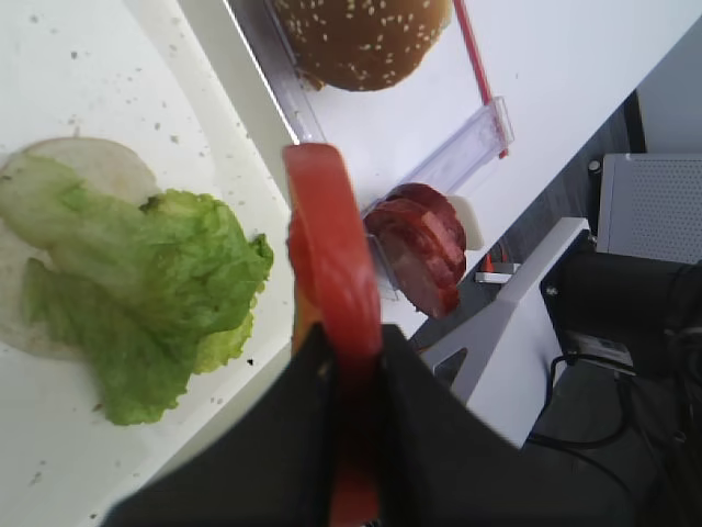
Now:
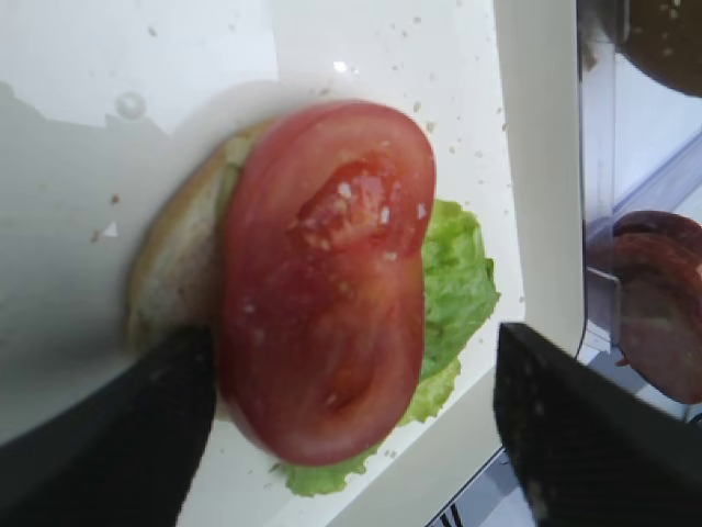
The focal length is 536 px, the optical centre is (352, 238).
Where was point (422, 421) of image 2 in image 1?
[226, 363]
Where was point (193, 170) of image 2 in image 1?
out of view
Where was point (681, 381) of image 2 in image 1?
[430, 300]
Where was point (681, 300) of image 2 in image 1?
[407, 237]
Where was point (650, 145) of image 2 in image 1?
[411, 140]
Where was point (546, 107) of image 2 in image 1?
[264, 115]
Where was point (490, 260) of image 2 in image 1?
[263, 235]
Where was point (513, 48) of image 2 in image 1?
[229, 79]
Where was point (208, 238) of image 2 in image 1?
out of view
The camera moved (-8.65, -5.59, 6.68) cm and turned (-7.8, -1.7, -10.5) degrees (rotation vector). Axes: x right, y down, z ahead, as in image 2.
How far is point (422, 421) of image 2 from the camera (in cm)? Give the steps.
Match in image 1: (226, 363)
Lens distortion: small
With the camera's turn undone = (226, 363) rotated by (7.8, 1.7, 10.5) degrees = (231, 265)
Disparity in x = 231 - 422 = -191 px
Pixels from centre = 231 - 352 = -121 px
Depth = (focal length * move right - pixels from centre * move ahead) / disparity = (536 * (-8.65) - (-121) * 6.68) / (-191) = (-4636.4 - (-808.28)) / (-191) = -3828.12 / (-191) = 20.0 cm
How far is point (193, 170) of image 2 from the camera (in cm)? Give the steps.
Match in image 1: out of view, so can't triangulate
Depth ~ 12.9 cm
